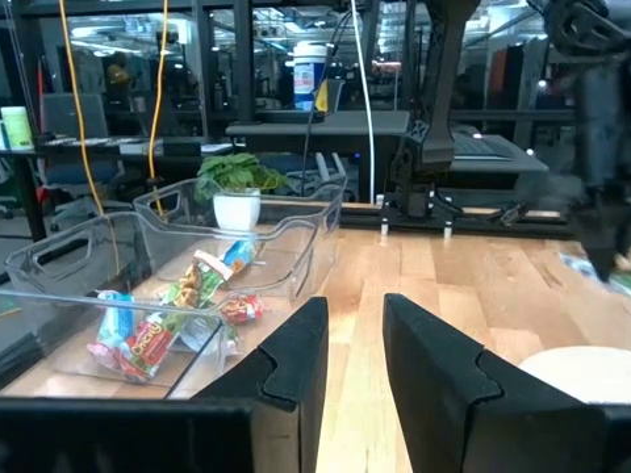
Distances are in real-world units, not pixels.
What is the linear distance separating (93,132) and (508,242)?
2.548 metres

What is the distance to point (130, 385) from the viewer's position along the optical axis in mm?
365

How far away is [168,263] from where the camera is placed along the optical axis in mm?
577

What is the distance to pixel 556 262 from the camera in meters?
0.623

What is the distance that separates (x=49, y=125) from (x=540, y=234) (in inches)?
102.90

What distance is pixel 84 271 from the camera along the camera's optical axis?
470mm

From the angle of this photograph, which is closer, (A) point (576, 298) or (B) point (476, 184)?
(A) point (576, 298)

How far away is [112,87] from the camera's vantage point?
3.779m

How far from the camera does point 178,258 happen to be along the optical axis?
0.572 meters

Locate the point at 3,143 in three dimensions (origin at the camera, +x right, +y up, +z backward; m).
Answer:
(-1.719, 0.510, -2.303)

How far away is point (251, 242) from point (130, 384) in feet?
0.664

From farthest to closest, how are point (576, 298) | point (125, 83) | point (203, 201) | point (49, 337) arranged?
point (125, 83)
point (203, 201)
point (576, 298)
point (49, 337)

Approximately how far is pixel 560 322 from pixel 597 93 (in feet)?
0.776

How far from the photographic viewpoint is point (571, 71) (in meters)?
0.424

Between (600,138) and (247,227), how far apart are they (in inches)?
20.80

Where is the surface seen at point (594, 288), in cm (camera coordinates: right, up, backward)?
(35.5, -6.6, -53.9)

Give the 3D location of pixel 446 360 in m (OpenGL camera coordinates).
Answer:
(0.021, -0.020, -0.070)

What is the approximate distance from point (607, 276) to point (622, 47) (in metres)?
0.214

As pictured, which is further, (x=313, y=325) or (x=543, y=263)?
(x=543, y=263)

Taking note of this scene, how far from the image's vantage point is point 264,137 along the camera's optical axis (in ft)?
3.576

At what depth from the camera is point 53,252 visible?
42.4cm

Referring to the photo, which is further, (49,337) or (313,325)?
(49,337)

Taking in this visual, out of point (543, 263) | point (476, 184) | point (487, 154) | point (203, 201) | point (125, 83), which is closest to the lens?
point (543, 263)
